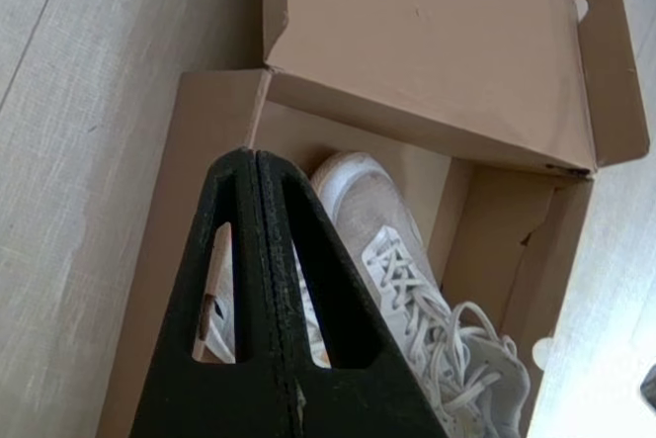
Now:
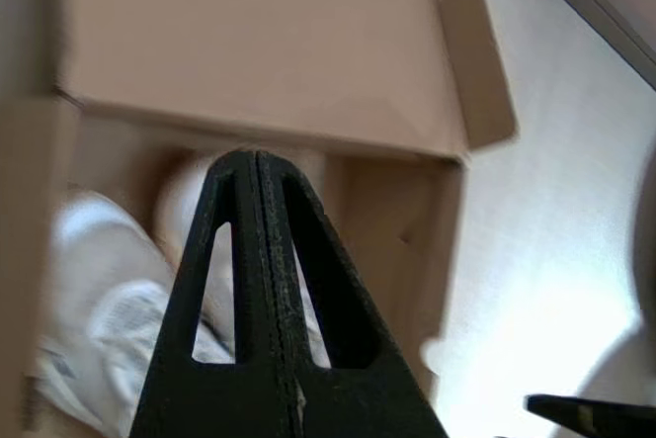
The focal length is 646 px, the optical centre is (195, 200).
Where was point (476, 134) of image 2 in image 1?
[606, 153]
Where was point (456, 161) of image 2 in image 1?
[585, 175]
